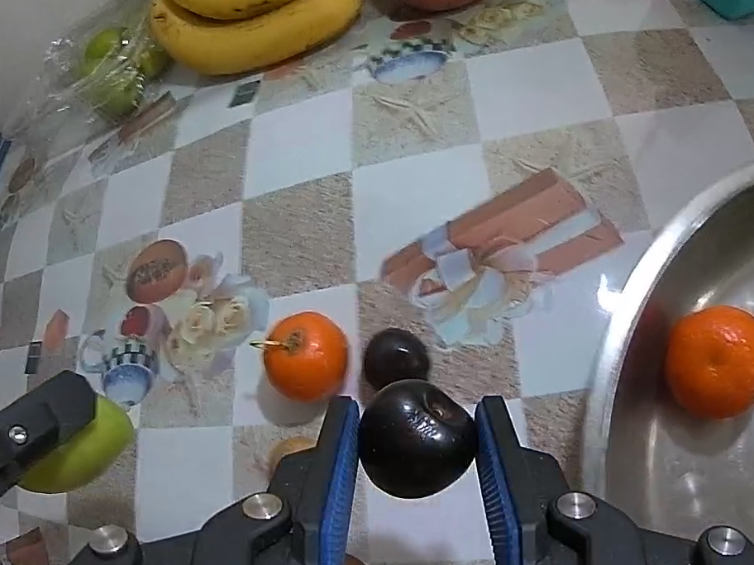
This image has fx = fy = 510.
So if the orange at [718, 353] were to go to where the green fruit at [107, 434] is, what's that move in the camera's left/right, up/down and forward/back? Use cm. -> left by 19.7 centimetres; down by 2.7 centimetres; back by 0.2 centimetres
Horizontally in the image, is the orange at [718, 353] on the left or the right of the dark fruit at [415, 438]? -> right
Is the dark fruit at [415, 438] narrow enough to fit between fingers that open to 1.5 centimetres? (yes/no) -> no
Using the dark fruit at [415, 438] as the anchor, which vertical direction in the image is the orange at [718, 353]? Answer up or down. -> up
